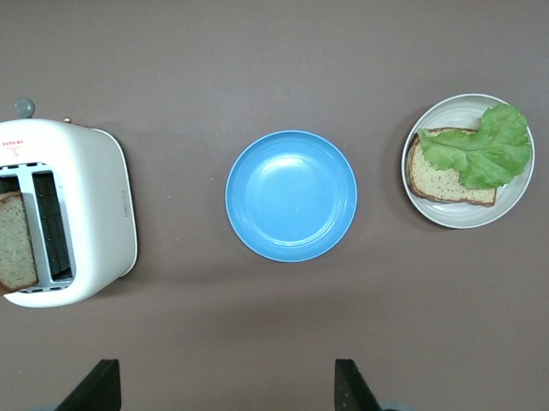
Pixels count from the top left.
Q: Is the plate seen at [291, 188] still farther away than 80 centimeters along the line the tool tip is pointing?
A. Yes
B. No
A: B. No
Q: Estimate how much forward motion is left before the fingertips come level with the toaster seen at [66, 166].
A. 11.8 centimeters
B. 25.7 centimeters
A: B. 25.7 centimeters
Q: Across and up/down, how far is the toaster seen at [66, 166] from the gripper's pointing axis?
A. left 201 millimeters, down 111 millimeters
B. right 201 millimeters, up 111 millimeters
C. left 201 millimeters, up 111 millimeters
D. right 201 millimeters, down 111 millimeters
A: C. left 201 millimeters, up 111 millimeters
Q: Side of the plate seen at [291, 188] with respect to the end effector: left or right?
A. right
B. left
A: A. right
